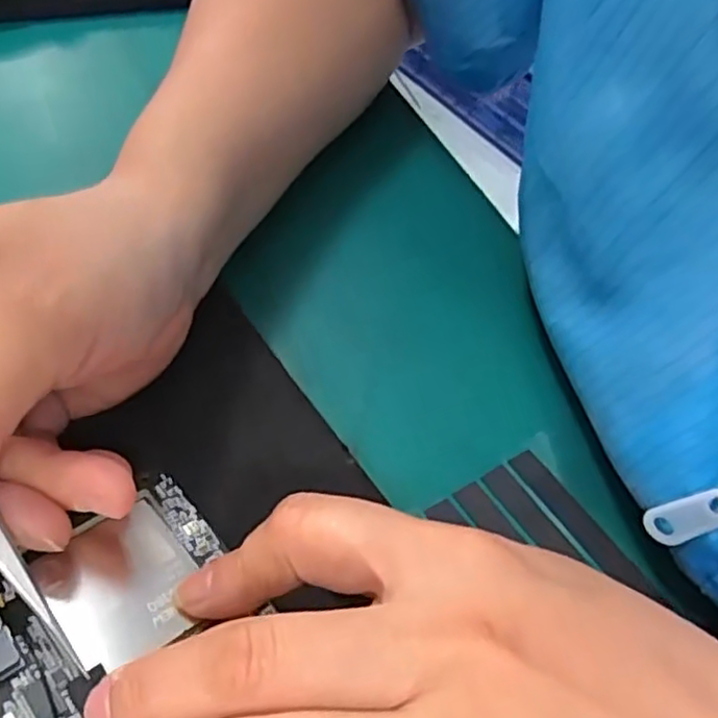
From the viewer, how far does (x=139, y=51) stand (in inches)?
15.17

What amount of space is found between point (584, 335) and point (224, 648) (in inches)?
6.63

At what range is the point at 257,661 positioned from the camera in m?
0.131

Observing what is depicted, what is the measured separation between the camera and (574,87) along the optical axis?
0.240 meters

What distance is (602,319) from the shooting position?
0.246 metres

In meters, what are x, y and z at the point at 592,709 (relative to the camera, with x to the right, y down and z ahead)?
(0.041, 0.064, 0.131)

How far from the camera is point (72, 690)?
0.158m

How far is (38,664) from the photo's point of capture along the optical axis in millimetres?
160

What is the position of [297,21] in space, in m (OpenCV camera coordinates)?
(-0.026, -0.127, 0.269)

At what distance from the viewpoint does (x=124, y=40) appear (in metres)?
0.379

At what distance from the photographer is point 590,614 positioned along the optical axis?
0.486ft

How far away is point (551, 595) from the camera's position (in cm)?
14.7

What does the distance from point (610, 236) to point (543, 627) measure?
0.468ft

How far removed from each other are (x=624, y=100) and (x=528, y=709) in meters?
0.179

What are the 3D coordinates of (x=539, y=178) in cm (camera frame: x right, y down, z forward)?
(6.0, -6.2, 26.1)

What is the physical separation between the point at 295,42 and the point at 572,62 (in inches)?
3.81

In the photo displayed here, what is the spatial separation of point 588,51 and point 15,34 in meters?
0.296

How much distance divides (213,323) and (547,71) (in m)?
0.139
